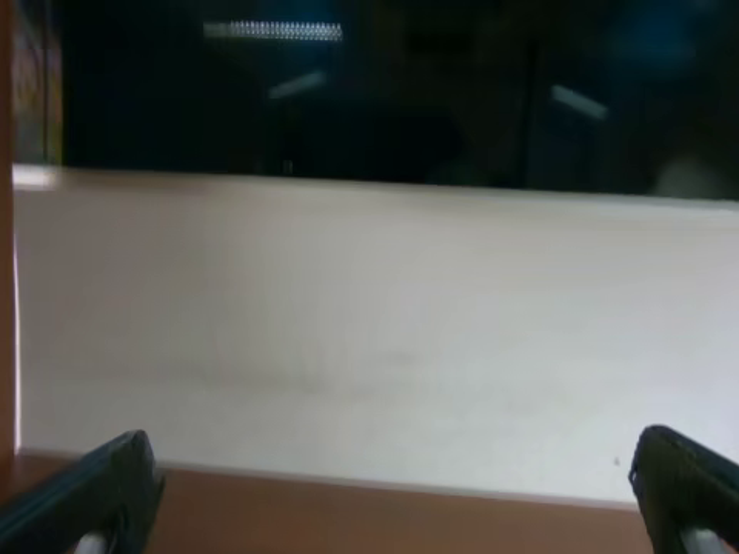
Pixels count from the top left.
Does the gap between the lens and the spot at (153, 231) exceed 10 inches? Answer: yes
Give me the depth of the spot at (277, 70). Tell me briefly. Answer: Approximately 26.2 inches.
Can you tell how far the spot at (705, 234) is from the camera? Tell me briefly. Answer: Roughly 22.7 inches from the viewpoint.
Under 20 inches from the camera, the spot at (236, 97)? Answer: no
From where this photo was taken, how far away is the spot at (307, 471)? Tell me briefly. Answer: 26.2 inches or so.
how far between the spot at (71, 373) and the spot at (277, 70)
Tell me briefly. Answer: Just about 19.5 inches.
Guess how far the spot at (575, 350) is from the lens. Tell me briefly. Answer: 23.9 inches from the camera.
